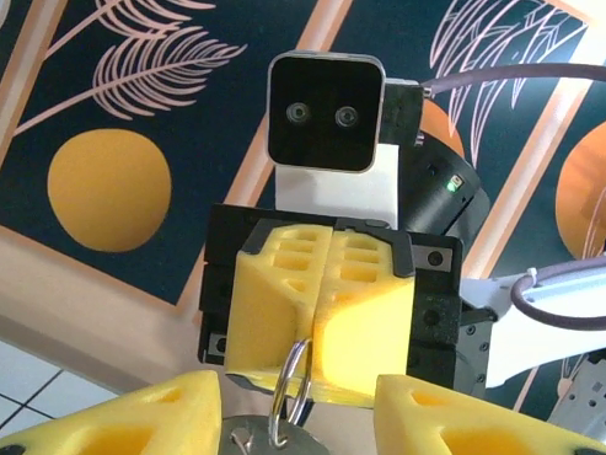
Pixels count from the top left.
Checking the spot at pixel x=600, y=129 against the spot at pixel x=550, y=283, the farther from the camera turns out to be the spot at pixel x=600, y=129.
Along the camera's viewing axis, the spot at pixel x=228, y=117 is 0.675 m out.
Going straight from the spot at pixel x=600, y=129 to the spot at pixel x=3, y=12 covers 0.848 m.
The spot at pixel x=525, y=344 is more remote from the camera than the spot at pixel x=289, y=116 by 0.145 m.
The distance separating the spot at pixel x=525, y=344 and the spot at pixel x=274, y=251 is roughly 0.248 m.
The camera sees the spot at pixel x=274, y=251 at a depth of 0.142 m.
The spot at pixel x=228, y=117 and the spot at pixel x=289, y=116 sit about 0.518 m from each other.
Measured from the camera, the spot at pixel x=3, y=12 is 0.642 m away.
